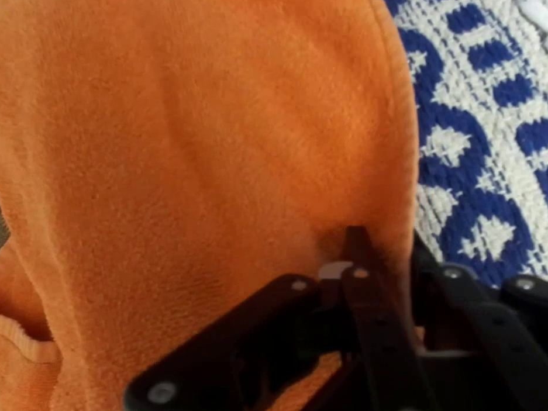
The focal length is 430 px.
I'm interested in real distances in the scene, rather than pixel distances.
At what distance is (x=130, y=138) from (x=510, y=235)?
6.18 inches

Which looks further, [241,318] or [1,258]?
[1,258]

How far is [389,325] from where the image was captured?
0.309 feet

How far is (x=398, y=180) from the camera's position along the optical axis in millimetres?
155

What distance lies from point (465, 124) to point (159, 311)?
0.477 ft

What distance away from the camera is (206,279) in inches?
6.20

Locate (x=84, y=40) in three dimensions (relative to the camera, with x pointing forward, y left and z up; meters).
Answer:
(0.180, 0.076, 0.067)

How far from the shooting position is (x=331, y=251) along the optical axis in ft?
0.534

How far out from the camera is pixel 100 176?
165 millimetres

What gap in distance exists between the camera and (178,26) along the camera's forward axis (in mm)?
184

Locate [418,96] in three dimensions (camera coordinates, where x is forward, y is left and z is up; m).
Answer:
(0.183, -0.063, 0.047)

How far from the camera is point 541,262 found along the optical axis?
0.558 ft

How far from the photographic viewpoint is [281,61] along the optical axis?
0.599 ft

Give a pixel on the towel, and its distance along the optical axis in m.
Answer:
[155, 172], 0.168 m

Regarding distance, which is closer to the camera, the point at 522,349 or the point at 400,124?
the point at 522,349

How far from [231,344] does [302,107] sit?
11.0cm

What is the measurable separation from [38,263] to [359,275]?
152mm
